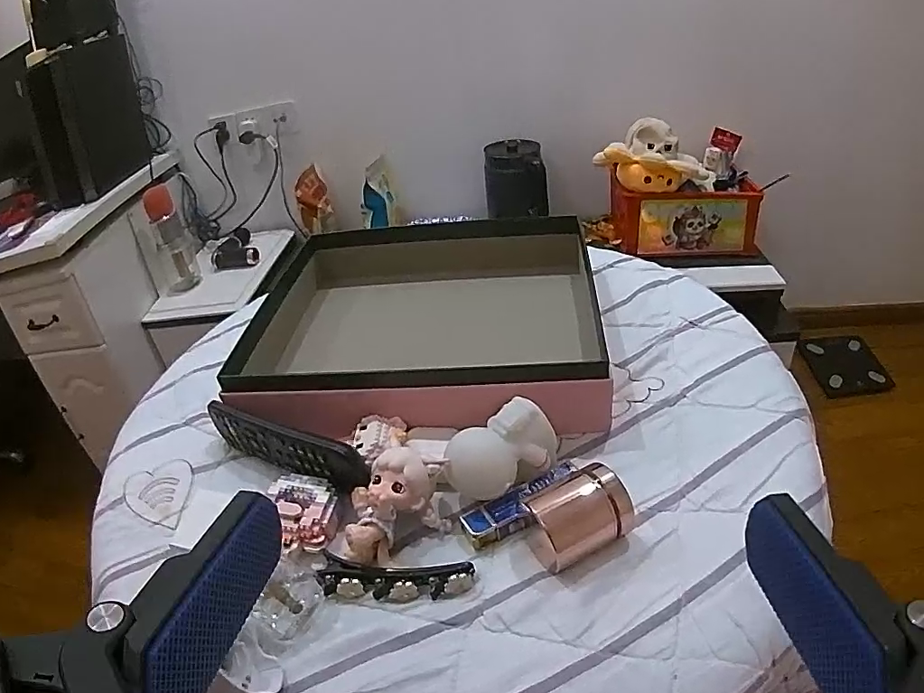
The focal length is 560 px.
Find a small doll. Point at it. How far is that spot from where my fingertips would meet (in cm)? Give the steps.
Where the fingertips would meet: pixel (514, 494), depth ≈ 12.9 cm
Small doll: pixel (396, 490), depth ≈ 31.1 cm
Forward = object depth - fingertip depth = 31.1 - 12.9 = 18.2 cm
Right of the fingertips ≈ -6.6 cm
Down from the fingertips ≈ 5.0 cm
Total distance = √(forward² + right² + down²) = √(18.2² + (-6.6)² + 5.0²) = 20.0 cm
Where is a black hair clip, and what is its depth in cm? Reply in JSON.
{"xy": [402, 584], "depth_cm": 28.0}
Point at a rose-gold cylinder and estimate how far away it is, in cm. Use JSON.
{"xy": [588, 510], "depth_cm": 28.5}
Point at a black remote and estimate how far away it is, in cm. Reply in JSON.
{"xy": [292, 449], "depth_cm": 33.5}
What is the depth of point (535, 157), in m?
1.189
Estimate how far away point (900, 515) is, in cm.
103.6
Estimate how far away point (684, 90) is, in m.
1.219
